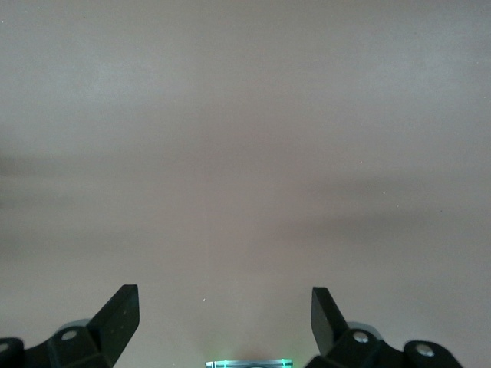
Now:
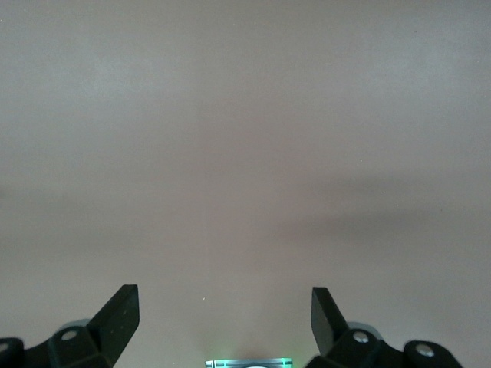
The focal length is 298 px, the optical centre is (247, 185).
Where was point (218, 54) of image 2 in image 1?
[218, 56]
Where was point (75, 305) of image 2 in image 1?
[75, 306]
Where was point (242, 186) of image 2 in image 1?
[242, 187]
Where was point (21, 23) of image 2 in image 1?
[23, 24]
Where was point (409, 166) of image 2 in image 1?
[409, 167]
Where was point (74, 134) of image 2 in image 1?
[74, 135]
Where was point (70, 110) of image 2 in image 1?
[71, 111]
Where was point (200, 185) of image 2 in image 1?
[201, 185]
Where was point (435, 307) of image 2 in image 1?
[435, 308]
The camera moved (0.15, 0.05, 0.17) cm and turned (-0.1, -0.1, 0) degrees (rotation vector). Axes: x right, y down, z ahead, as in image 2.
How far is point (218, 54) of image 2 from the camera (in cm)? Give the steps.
Same point in image 1: (218, 56)
Lens distortion: small
Without the rotation = (218, 56) rotated by (0.1, 0.1, 0) degrees = (219, 55)
Disparity in x = 219 - 218 = 1 px, too small to triangulate
Depth by eye: about 51.8 cm
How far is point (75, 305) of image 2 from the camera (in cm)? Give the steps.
Same point in image 1: (75, 306)
Lens distortion: small
Without the rotation = (75, 306) rotated by (0.1, 0.1, 0) degrees = (76, 305)
Disparity in x = 76 - 75 = 1 px, too small to triangulate
Depth by eye: about 62.4 cm
